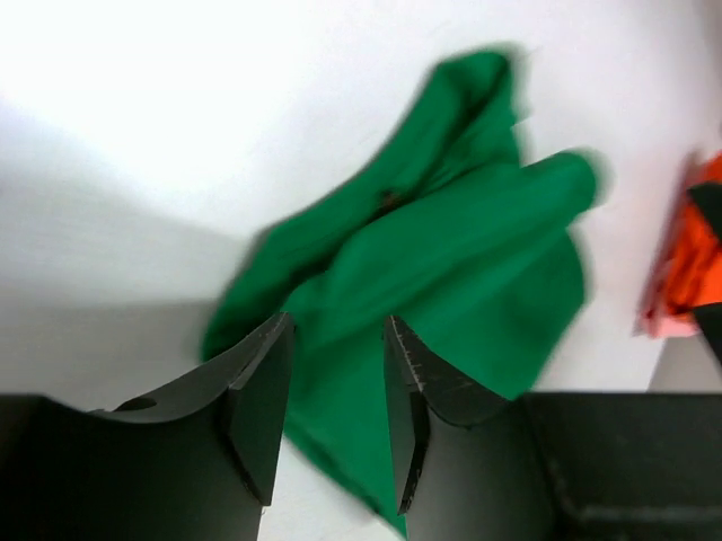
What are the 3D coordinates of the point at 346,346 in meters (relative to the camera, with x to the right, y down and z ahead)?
(-0.003, 0.035, 0.217)

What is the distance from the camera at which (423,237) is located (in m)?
0.227

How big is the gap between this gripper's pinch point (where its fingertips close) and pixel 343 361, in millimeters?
72

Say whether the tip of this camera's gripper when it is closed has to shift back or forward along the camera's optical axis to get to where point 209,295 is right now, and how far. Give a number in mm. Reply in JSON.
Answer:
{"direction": "forward", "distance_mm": 34}

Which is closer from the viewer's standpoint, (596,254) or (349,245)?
(349,245)

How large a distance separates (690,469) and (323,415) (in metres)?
0.196

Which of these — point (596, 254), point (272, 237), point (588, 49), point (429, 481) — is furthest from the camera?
point (596, 254)

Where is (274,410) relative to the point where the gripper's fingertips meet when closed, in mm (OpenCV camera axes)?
(-15, 19, -32)

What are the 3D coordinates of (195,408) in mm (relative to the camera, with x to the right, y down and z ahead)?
(-25, 22, 72)

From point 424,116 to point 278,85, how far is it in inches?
3.42

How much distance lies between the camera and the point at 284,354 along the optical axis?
13.4 cm

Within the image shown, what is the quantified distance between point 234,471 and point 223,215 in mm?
119

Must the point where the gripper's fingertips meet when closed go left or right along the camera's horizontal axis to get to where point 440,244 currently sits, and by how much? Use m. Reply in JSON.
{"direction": "right", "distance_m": 0.051}

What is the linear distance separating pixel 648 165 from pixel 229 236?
45.9 centimetres

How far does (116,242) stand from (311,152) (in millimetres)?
88

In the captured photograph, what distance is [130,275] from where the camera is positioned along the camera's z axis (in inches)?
6.37

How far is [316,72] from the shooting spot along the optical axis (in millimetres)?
187

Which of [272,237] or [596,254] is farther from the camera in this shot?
[596,254]

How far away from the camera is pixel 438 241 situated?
0.230m

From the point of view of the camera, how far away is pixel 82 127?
0.461ft

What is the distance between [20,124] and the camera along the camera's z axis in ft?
0.428

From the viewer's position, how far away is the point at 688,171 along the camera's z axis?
1.787 feet

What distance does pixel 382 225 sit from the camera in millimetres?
217

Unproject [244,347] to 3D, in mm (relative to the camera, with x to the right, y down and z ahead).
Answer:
(-27, 18, 111)

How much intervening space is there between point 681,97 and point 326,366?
1.629 ft

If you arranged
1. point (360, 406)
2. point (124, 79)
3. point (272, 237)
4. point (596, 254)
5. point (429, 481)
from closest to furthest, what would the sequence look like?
point (429, 481), point (124, 79), point (272, 237), point (360, 406), point (596, 254)

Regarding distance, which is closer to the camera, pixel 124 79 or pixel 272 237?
pixel 124 79
